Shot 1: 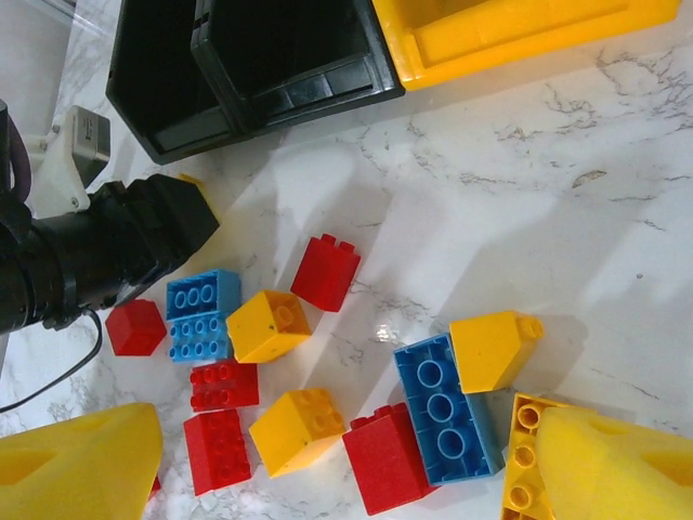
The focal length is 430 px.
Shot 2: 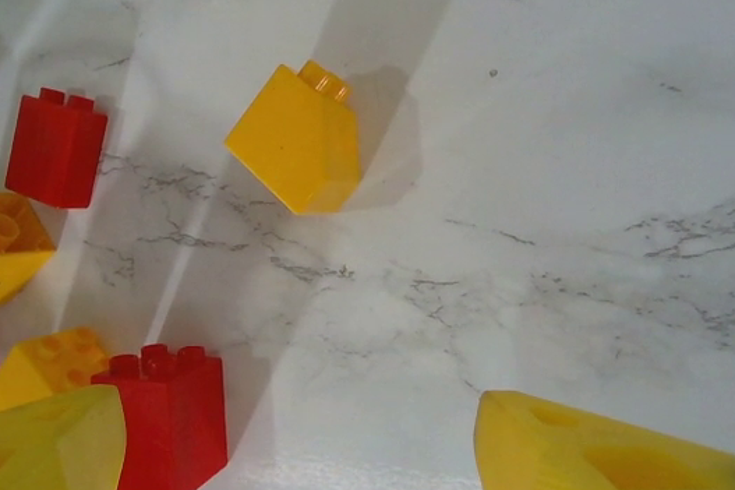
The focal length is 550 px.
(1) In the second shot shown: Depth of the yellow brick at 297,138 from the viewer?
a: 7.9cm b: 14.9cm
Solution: b: 14.9cm
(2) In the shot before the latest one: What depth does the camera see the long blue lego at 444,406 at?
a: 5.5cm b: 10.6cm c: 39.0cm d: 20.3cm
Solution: d: 20.3cm
